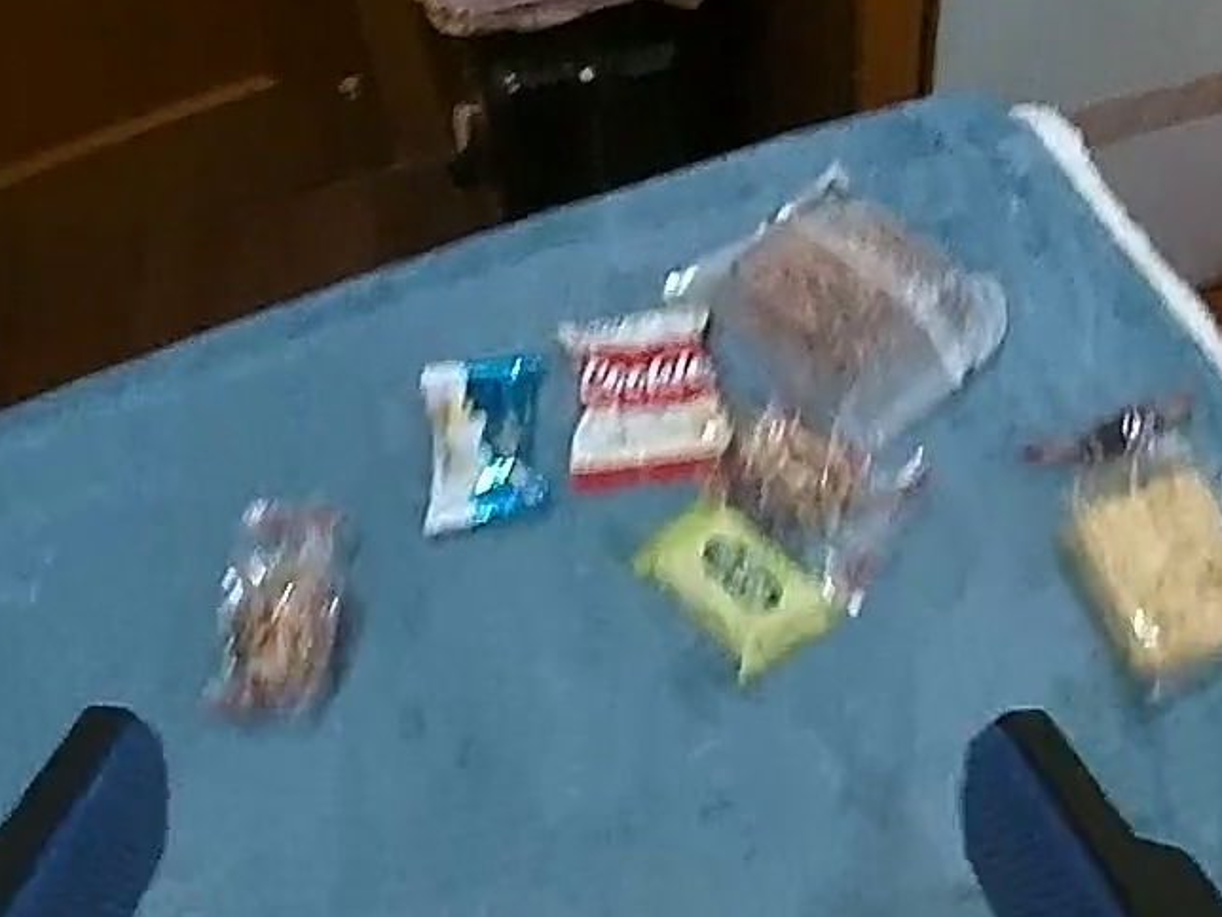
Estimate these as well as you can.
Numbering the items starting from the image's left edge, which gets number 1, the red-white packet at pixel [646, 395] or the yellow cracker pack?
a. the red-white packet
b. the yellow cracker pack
a.
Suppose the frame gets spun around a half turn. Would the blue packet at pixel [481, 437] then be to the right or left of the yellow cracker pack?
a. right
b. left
a.
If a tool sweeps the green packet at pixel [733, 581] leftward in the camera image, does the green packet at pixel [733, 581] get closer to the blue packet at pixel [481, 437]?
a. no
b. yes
b.
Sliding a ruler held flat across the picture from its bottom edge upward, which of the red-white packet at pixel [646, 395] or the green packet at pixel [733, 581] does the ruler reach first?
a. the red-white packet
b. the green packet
b.
